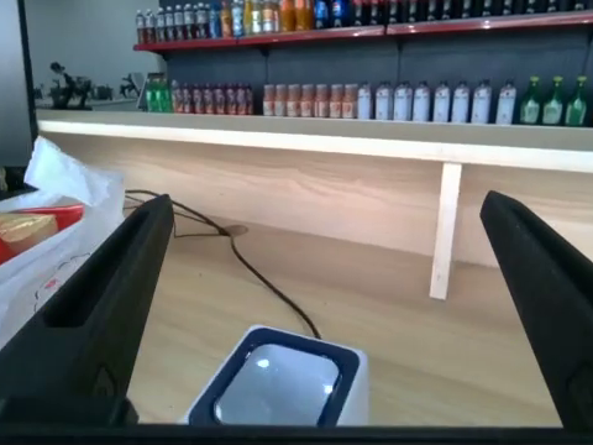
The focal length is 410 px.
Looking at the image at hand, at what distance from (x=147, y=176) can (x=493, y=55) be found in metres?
1.49

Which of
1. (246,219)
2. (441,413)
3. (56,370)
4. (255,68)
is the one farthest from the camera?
(255,68)

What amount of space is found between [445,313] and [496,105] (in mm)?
1492

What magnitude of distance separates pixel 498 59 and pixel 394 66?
0.42 m

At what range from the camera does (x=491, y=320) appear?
1.158 feet

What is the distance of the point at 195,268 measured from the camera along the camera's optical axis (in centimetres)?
47.0

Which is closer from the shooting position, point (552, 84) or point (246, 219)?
point (246, 219)

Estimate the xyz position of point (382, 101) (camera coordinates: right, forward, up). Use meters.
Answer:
(0.365, 1.725, 0.512)

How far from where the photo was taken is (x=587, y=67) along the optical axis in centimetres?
143.9

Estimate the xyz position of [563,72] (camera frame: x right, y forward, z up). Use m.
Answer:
(0.989, 1.480, 0.556)

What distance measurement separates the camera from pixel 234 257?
0.49 m

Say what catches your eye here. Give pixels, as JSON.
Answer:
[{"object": "scanner", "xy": [277, 383]}]

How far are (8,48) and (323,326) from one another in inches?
23.00

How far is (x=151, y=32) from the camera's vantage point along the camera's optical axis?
1957 millimetres

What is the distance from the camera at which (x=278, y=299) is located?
0.41 m

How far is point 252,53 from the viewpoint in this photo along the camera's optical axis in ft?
6.73

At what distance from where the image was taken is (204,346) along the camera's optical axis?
0.35 meters
